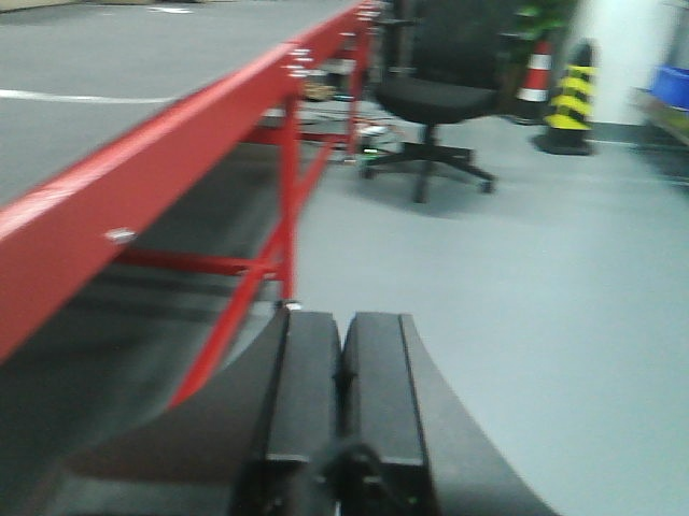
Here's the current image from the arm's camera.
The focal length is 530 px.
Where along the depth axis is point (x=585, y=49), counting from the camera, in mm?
2862 mm
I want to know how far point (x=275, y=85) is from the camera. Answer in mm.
1049 mm
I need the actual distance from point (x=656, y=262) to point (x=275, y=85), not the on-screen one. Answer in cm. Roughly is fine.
163 cm
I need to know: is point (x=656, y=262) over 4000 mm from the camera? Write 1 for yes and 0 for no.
0
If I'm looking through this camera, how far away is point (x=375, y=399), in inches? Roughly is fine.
4 in
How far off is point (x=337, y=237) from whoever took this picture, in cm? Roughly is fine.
207 cm
